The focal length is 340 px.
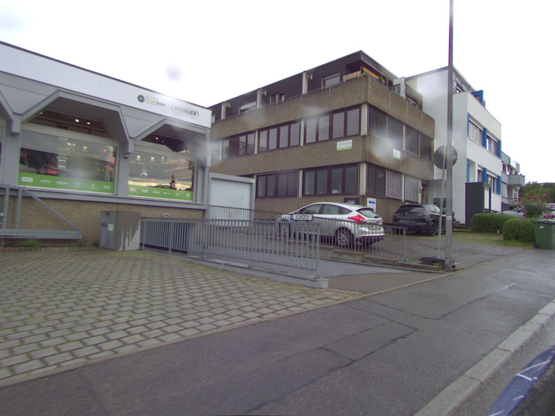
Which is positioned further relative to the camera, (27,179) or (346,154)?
(346,154)

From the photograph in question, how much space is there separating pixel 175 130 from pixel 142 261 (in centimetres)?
688

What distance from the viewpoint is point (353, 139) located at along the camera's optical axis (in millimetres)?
19772

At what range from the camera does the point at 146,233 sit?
1131 centimetres

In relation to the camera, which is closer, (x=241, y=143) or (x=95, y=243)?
(x=95, y=243)

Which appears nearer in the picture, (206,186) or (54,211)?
(54,211)

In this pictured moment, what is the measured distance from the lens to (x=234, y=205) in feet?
55.5

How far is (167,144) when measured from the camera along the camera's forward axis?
17.7m

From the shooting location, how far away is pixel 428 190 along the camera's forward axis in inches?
1065

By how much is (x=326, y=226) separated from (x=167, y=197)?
6.87 m

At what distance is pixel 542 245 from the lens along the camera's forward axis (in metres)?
13.8

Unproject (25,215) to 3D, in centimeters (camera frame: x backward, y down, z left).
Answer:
(-1047, 24, 810)

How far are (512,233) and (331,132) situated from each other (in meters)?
10.3

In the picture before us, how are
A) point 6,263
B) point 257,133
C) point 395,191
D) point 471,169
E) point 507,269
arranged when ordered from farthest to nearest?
point 471,169
point 257,133
point 395,191
point 507,269
point 6,263

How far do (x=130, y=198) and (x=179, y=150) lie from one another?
4890 mm

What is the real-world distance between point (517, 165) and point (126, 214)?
59426 mm

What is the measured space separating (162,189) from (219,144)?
1493 cm

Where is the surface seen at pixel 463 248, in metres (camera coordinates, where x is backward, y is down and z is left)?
(-13.23, 1.41, -6.80)

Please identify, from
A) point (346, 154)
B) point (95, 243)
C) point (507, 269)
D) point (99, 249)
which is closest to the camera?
point (507, 269)

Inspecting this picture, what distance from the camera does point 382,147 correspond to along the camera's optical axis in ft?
67.3

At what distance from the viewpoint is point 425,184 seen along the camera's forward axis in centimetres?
2718

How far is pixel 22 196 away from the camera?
10407 mm

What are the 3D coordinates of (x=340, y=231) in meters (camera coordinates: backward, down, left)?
(-10.78, 0.68, -1.90)
